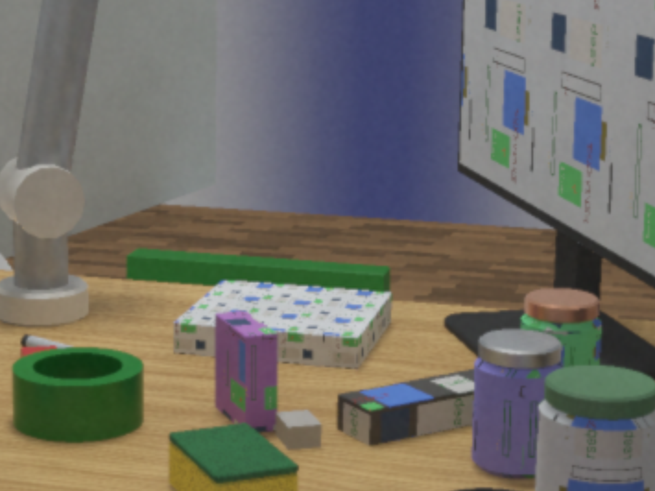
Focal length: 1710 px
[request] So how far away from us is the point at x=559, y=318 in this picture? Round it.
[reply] The distance between the lens and the point at x=559, y=318 is 1.4 m.
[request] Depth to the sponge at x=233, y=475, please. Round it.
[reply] The picture puts the sponge at x=233, y=475 at a depth of 1.2 m.
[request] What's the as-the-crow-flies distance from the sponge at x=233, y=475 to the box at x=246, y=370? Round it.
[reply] The box at x=246, y=370 lies at a distance from the sponge at x=233, y=475 of about 0.2 m.
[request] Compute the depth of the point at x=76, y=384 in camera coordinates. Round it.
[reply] The camera is separated from the point at x=76, y=384 by 1.4 m.
